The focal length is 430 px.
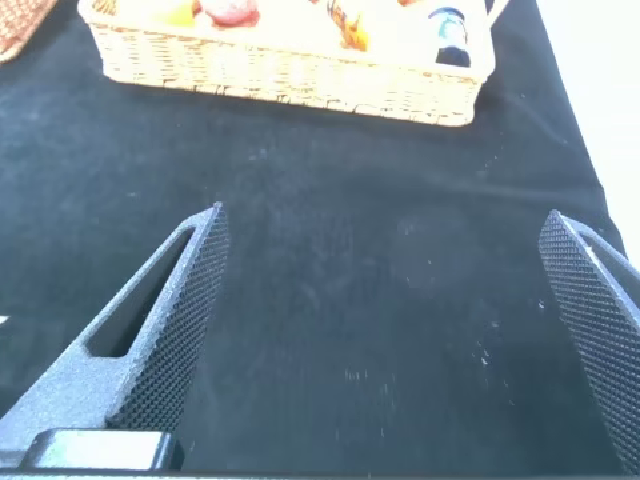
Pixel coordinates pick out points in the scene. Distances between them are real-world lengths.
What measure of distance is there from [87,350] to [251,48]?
1.242 feet

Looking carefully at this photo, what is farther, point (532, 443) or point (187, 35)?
point (187, 35)

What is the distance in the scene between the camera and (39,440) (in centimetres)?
6.9

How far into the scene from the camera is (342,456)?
269 mm

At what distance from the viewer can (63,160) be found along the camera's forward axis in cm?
40.0

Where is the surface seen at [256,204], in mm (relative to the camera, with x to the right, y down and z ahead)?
(-54, -31, 380)

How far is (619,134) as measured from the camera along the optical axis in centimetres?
45.6

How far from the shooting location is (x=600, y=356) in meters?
0.10

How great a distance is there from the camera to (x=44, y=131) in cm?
41.9

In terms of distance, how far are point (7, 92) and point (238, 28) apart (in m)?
0.25

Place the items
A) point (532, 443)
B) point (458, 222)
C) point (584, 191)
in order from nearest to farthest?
point (532, 443)
point (458, 222)
point (584, 191)

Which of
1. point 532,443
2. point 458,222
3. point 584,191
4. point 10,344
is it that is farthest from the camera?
point 584,191

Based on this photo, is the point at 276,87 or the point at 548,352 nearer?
the point at 548,352

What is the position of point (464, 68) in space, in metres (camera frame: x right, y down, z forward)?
(0.136, -0.161, 0.399)

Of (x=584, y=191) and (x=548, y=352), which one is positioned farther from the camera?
(x=584, y=191)

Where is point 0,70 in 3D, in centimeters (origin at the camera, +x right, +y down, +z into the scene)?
(-32.6, -17.4, 46.6)

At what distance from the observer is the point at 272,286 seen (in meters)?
0.34

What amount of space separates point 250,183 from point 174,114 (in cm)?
11.9

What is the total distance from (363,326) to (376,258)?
6.1 cm

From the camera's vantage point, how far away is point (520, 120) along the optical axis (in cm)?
46.0

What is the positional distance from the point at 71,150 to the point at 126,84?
0.324ft

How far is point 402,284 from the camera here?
0.34m

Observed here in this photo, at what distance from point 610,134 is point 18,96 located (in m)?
0.62
